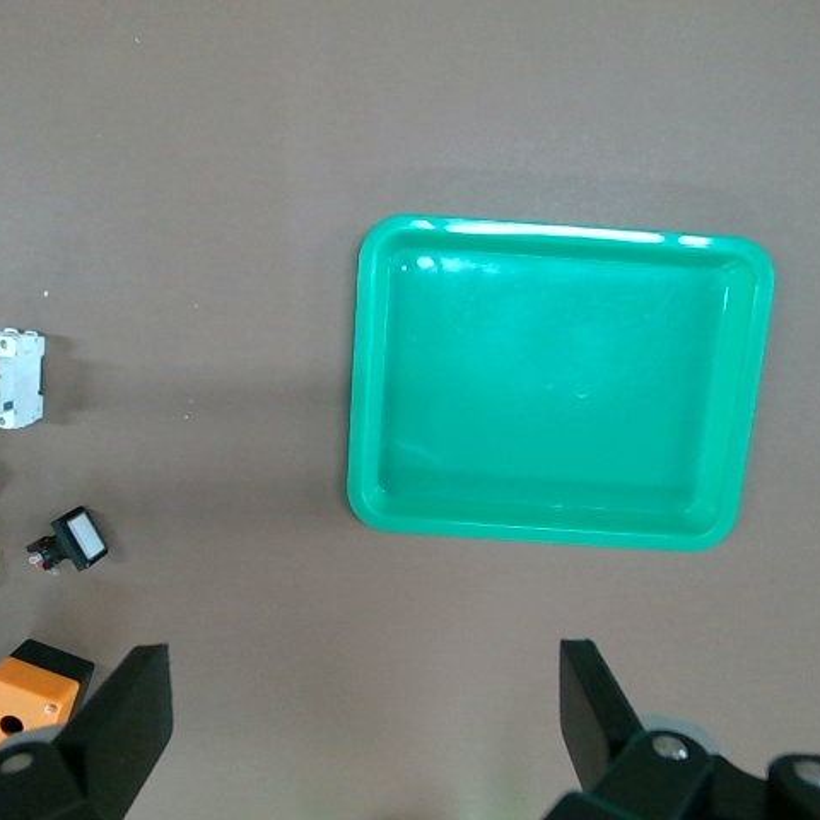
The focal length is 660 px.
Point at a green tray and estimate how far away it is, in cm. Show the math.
Position in the image: (554, 376)
Edges: (353, 370), (756, 397)
Apparent size = √((756 - 353)² + (397 - 370)²) = 404 px
Physical size ≈ 33.4 cm
Distance from the camera = focal length · physical size / apparent size = 660 · 33.4 / 404 = 54.6 cm
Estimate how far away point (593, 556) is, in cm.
59.7
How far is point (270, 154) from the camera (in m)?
0.541
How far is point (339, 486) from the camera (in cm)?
59.1
